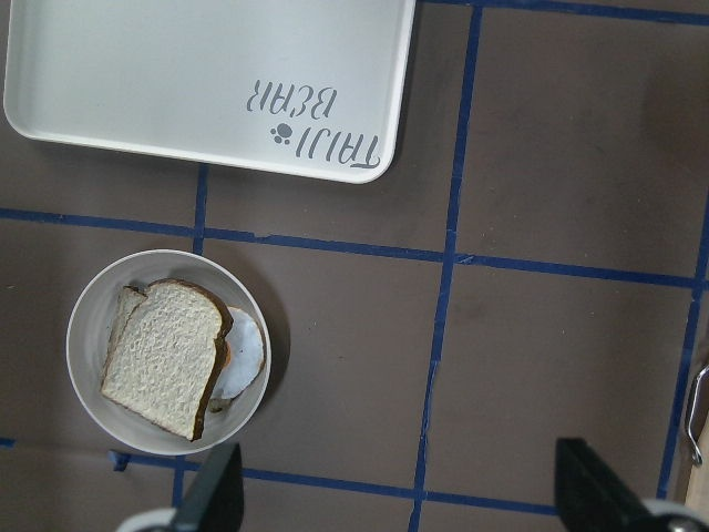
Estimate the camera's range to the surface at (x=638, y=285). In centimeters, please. 48.8 centimeters
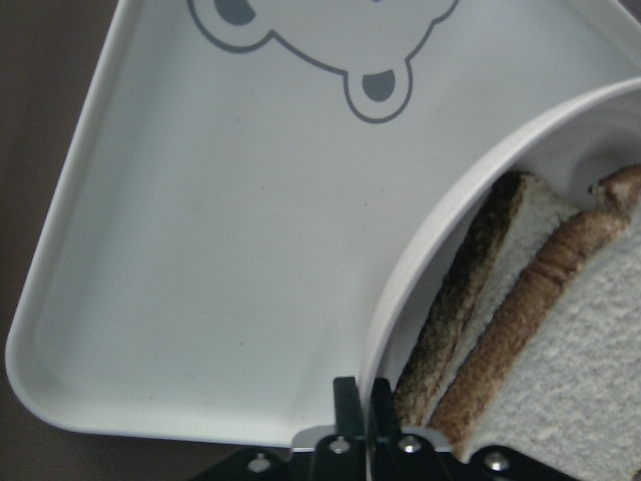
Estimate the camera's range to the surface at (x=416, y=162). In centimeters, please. 23.1 centimeters
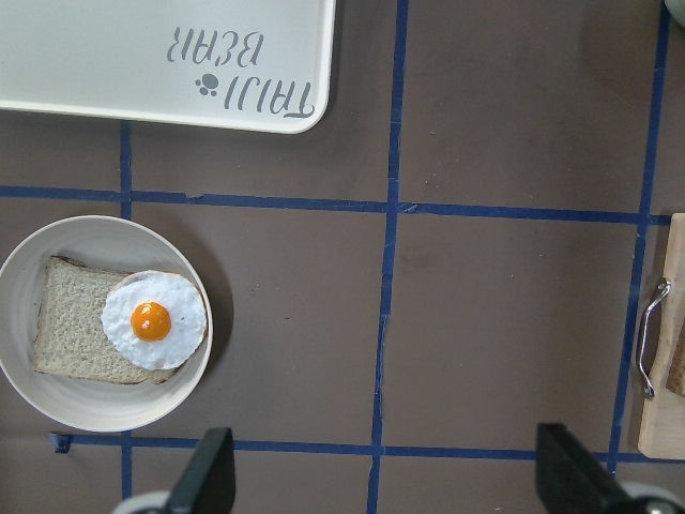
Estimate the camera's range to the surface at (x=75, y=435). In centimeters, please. 48.4 centimeters
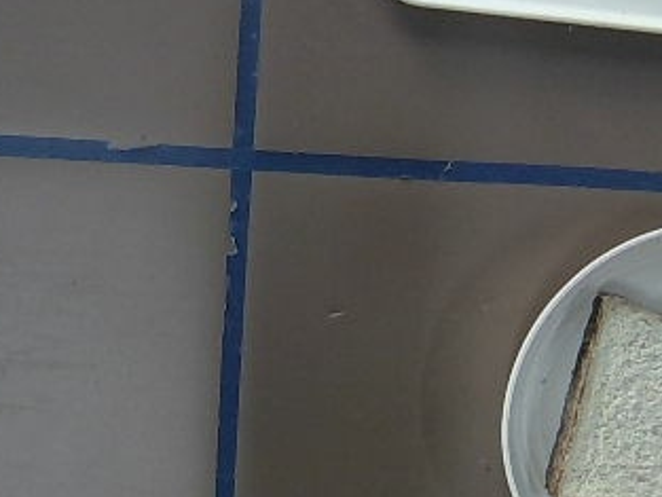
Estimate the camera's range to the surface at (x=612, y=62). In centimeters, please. 49.6 centimeters
